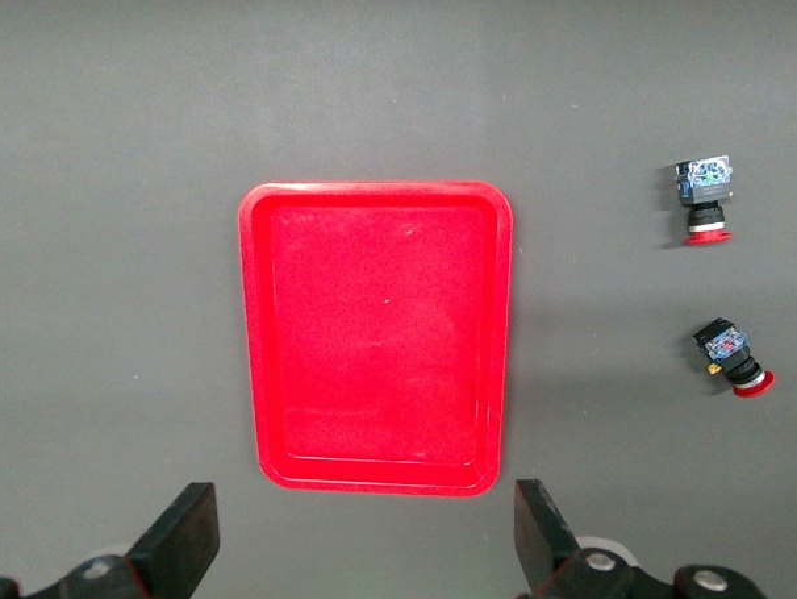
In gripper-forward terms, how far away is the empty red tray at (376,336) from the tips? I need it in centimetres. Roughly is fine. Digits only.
38
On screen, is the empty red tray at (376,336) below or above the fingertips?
above
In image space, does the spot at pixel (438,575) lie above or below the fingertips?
below
